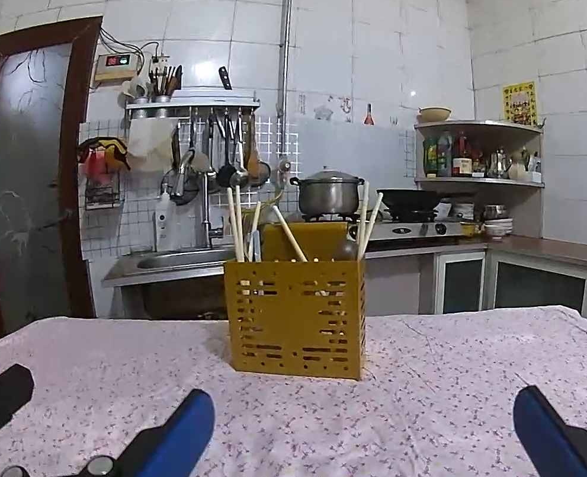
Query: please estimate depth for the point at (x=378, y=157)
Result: 190 cm
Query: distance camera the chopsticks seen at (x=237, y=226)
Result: 44 cm
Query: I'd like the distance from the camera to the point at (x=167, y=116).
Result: 142 cm
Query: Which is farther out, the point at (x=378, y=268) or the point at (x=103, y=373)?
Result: the point at (x=378, y=268)
